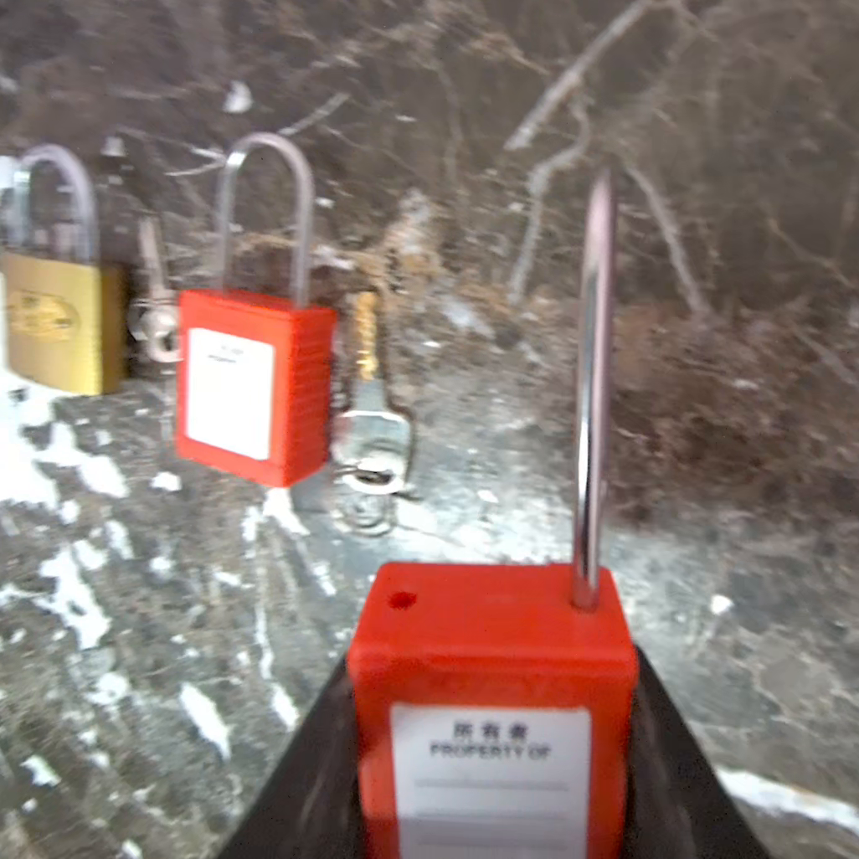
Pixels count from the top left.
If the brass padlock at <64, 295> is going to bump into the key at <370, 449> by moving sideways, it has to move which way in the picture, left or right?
right
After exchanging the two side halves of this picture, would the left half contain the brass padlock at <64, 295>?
no
